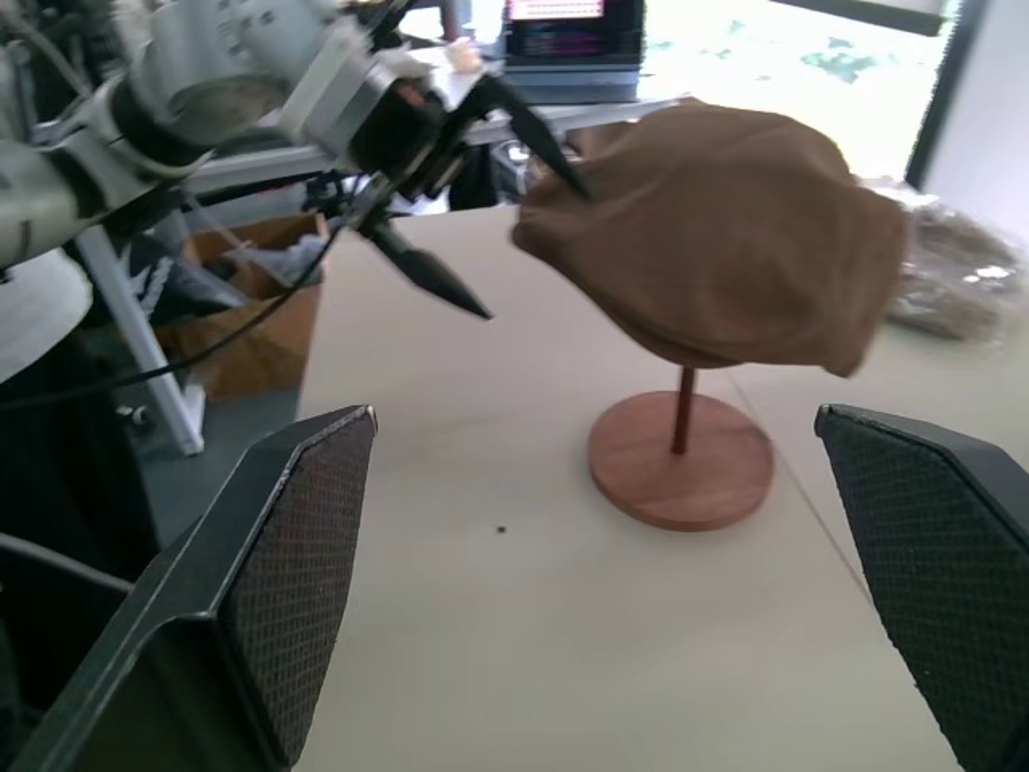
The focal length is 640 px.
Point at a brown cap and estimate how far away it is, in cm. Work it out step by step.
Location: (730, 242)
Edge pixels: (581, 170), (883, 310)
Size in the image = √((883 − 581)² + (310 − 170)²) = 333 px
Physical size ≈ 18.3 cm
Distance = focal length × physical size / size in the image = 640 × 18.3 / 333 = 35.2 cm
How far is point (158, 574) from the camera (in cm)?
6.0
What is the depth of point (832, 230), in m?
0.324
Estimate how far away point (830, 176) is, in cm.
32.4
